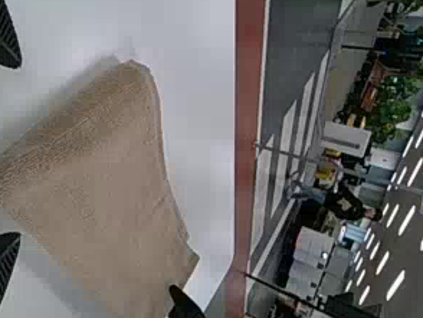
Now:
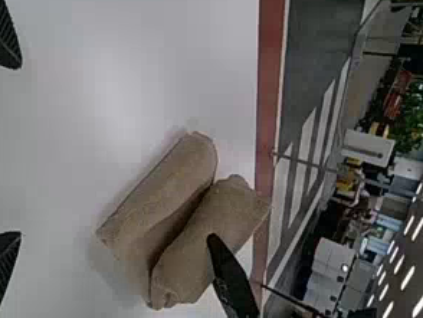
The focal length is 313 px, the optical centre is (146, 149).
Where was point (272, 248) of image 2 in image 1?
[255, 237]
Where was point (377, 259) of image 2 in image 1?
[355, 246]
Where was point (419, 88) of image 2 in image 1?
[394, 81]
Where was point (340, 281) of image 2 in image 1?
[320, 268]
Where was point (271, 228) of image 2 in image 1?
[254, 217]
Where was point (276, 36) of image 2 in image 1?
[257, 28]
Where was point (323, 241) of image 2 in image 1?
[303, 229]
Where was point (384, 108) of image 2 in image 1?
[361, 100]
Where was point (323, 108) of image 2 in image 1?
[303, 100]
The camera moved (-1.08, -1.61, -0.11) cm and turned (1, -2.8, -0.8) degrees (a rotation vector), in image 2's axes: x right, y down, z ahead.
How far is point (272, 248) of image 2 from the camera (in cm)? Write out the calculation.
In image 1: (255, 237)
Lens distortion: small
Without the rotation = (255, 237) rotated by (-1, 2.8, 0.8) degrees = (272, 246)
Shift in y = 246 - 248 = -2 px, too small to triangulate
Depth by eye ~ 485.1 cm
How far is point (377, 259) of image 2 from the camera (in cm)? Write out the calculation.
In image 1: (355, 246)
Lens distortion: small
Without the rotation = (355, 246) rotated by (-1, 2.8, 0.8) degrees = (378, 259)
Shift in x = 378 - 377 = 1 px, too small to triangulate
Depth by eye ~ 808.5 cm
